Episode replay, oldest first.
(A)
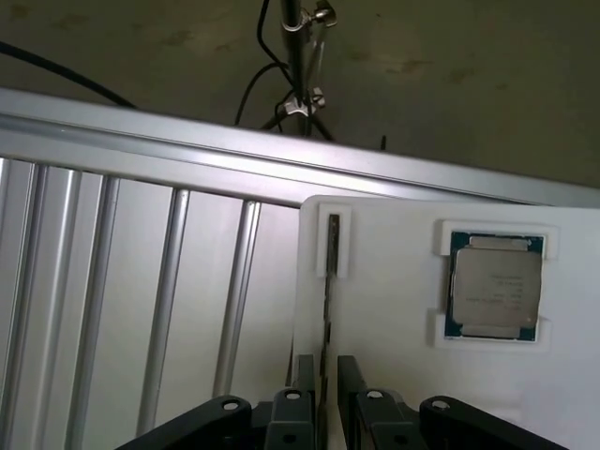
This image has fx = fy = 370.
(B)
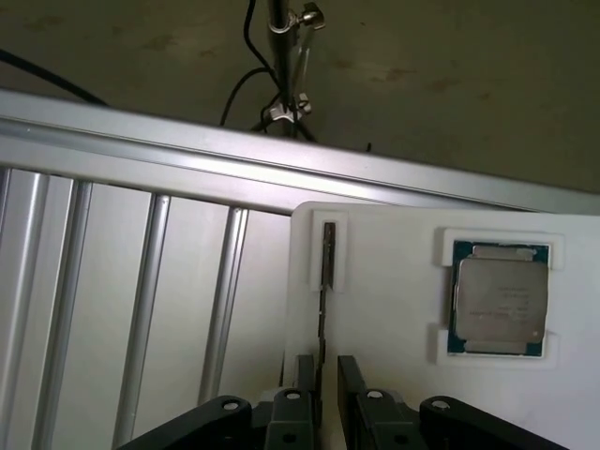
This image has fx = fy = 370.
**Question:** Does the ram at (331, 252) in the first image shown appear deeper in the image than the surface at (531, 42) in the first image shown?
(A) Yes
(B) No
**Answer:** B

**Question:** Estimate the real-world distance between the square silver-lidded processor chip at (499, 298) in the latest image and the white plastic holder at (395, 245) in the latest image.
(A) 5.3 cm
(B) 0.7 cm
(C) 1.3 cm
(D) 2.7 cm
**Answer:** A

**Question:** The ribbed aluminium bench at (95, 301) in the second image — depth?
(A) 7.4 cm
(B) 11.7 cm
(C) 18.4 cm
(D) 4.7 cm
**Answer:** C

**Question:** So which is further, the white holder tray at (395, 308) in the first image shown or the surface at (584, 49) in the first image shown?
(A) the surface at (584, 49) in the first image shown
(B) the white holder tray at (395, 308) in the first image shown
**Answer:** A

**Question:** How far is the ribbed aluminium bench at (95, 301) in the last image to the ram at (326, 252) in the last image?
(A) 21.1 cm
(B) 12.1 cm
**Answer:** B

